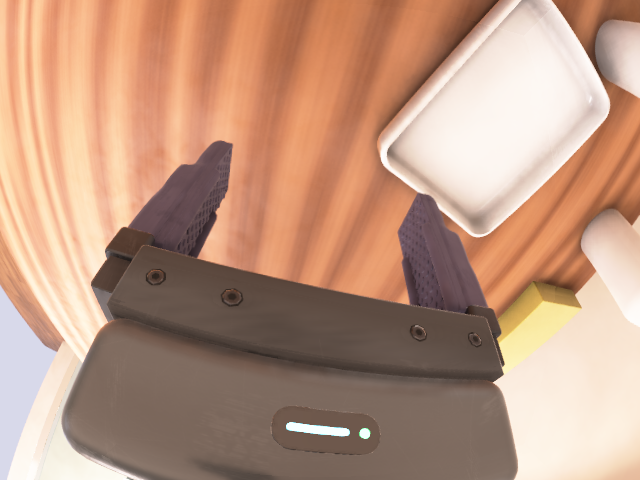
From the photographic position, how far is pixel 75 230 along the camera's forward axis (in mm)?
298

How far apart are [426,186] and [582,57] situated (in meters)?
0.173

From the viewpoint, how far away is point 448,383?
2.26 inches

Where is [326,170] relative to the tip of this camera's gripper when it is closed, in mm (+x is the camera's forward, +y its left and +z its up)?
(90, -4, 31)

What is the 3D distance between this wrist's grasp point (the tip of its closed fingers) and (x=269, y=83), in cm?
10.6

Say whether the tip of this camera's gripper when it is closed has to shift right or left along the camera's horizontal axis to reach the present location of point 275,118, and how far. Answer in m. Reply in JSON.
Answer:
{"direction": "left", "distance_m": 0.035}

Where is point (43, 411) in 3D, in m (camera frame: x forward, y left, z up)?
(1.963, 3.100, -1.923)

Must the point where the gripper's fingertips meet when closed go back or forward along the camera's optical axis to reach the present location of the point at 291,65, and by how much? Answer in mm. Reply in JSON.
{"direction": "forward", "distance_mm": 37}

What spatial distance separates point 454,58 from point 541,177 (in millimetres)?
126

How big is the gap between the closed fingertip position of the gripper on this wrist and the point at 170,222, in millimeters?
83

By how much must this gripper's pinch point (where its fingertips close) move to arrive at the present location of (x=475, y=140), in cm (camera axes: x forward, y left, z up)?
(5.9, -12.3, 5.4)

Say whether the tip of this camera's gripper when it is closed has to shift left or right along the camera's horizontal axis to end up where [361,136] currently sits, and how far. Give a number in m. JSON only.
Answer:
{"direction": "right", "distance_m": 0.031}

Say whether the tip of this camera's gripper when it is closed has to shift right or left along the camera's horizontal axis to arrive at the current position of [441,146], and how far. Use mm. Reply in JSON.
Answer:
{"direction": "right", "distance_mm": 95}

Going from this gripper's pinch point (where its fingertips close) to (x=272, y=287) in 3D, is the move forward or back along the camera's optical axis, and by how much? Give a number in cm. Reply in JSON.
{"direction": "back", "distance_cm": 8.5}

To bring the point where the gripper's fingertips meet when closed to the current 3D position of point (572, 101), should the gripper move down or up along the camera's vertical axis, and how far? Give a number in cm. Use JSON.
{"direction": "up", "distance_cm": 9.2}

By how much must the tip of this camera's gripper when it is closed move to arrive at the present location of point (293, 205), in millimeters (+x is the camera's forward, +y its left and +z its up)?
(114, 24, 5)

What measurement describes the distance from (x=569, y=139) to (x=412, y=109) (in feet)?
0.494

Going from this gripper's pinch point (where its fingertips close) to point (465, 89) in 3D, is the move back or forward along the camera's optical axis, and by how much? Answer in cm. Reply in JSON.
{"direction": "forward", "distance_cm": 3.4}

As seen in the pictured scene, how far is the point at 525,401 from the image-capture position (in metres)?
0.579

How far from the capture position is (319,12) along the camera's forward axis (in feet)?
0.533
